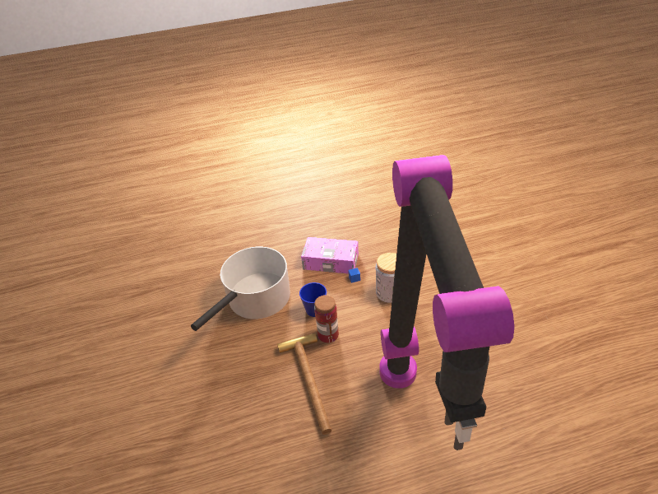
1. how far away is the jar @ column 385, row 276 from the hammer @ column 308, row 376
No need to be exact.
About 36 cm.
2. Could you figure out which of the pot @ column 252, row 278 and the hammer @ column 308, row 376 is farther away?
The pot sits farther back.
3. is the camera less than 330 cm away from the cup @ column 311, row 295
Yes
